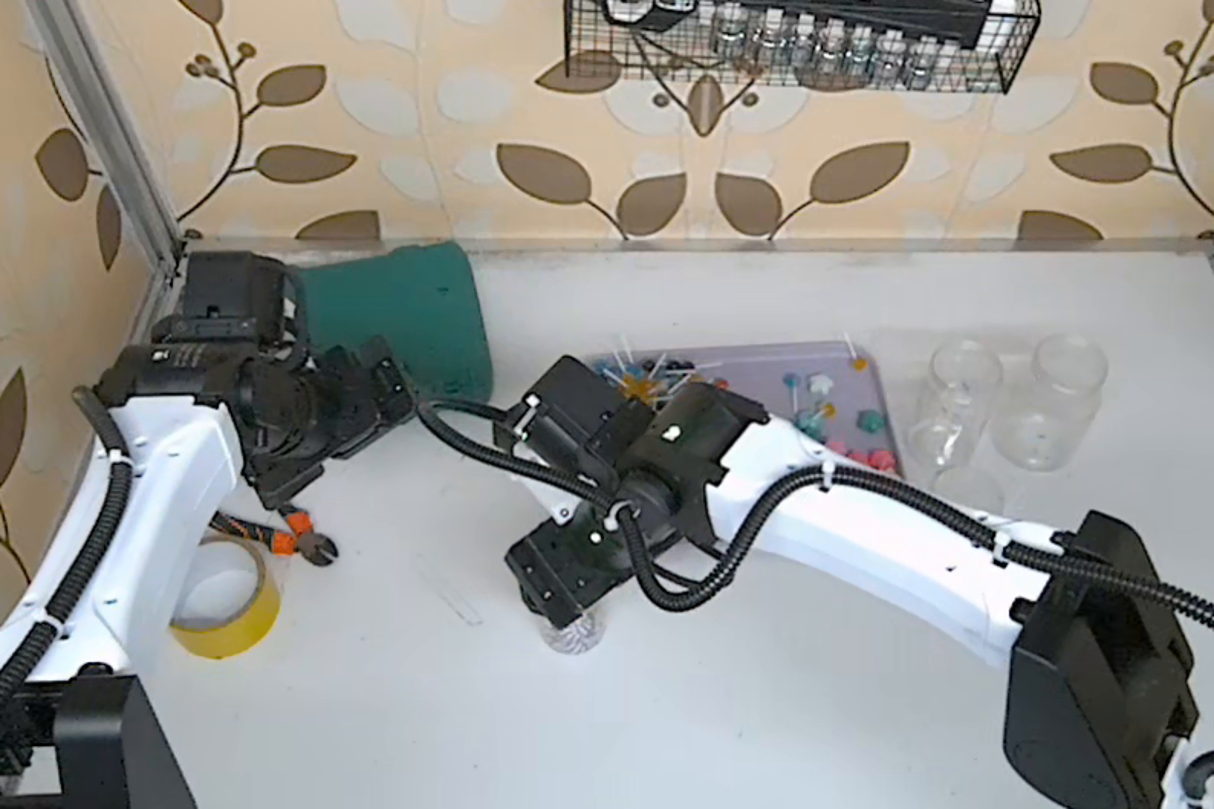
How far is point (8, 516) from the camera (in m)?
0.98
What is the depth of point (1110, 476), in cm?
103.7
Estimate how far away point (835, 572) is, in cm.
58.1
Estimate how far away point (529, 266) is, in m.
1.22
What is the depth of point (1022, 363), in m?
0.98
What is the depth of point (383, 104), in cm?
112.4
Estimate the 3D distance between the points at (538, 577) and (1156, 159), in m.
0.81
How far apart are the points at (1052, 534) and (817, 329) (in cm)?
62.2
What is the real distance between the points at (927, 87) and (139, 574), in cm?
68.6
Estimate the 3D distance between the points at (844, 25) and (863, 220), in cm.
37.6
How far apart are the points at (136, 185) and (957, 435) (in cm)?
87.2
